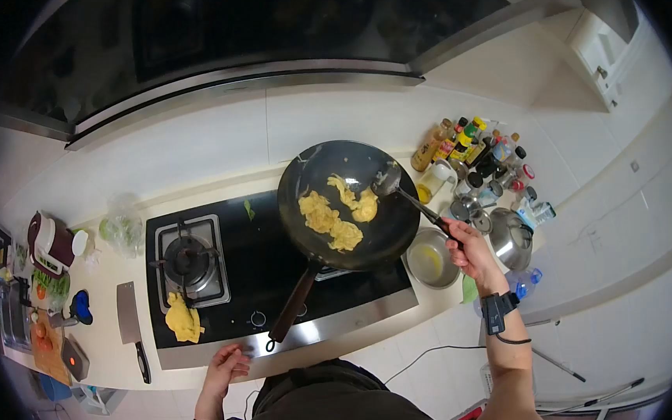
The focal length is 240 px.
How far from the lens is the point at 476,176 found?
773 mm

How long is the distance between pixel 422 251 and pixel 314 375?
1.619 ft

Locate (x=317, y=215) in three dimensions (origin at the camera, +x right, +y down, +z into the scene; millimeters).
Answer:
(-48, 15, 621)

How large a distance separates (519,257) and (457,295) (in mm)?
397

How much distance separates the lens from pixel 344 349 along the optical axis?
1.734 ft

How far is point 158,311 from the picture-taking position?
1.552 ft

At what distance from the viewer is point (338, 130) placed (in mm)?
757

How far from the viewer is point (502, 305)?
0.317 metres

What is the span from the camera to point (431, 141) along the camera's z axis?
2.546 feet

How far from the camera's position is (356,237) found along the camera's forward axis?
0.618 meters

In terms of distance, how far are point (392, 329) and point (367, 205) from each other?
35.1cm

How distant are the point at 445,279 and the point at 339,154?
0.491 metres

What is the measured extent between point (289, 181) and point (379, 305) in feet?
1.932

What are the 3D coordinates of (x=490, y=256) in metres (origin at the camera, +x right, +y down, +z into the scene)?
(0.283, 0.082, 0.369)

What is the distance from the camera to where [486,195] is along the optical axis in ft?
2.751

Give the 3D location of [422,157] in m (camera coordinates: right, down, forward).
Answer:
(0.321, -0.199, 0.842)

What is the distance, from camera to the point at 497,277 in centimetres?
35.2
